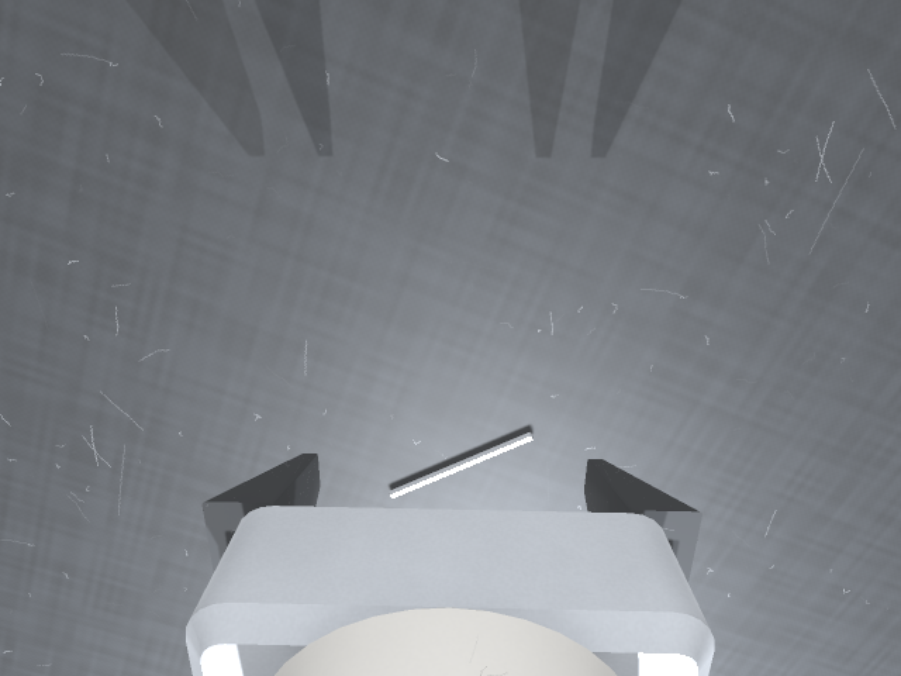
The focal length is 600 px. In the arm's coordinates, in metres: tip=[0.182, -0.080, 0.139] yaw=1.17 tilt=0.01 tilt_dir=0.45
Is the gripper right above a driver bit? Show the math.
Driver bit: at (461, 465)
Where the gripper would land: (452, 373)
Offset right in the image ≈ 0.005 m
Offset up in the image ≈ -0.046 m
Image right, in the arm's axes = (cos(yaw), sin(yaw)) = (cos(1.17), sin(1.17)) = (0.390, 0.921)
Image up, in the arm's axes = (-sin(yaw), cos(yaw)) = (-0.921, 0.390)
Move = offset right × image right + offset up × image up = 0.005 × (0.390, 0.921) + (-0.046) × (-0.921, 0.390) = (0.044, -0.013) m
Goal = tip + move = (0.182, -0.080) + (0.044, -0.013) = (0.226, -0.093) m
Length of the move = √(0.044² + (-0.013)²) = 0.046 m
Lined up (within 0.02 m)? 0.046 ≥ 0.02, so no
